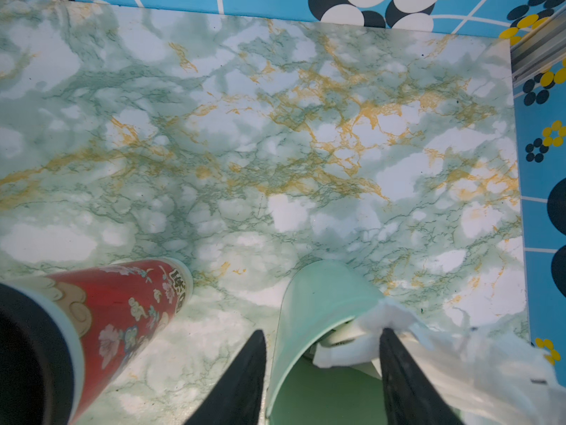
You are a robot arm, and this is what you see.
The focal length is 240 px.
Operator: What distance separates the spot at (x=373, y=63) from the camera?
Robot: 28.2 centimetres.
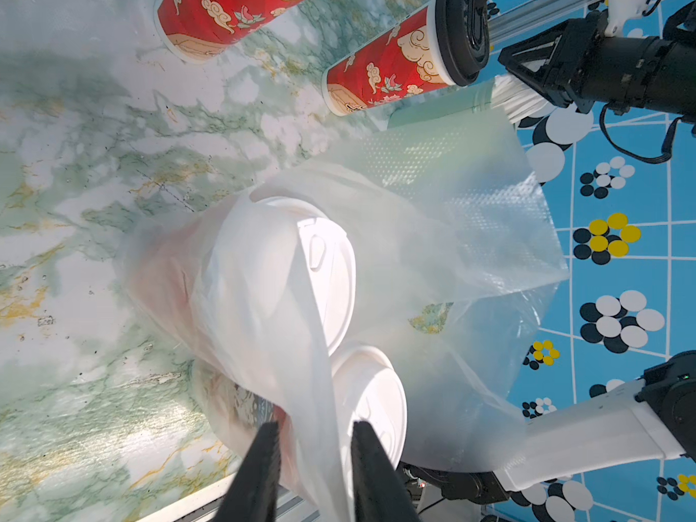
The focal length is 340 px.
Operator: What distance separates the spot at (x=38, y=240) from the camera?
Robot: 21.6 centimetres.
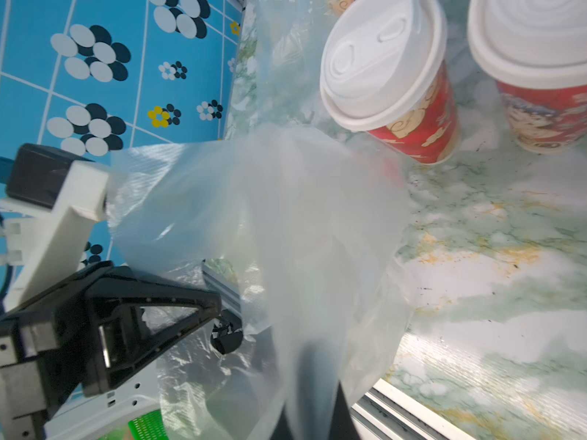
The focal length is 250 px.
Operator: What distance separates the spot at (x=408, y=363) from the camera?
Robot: 28.4 centimetres.
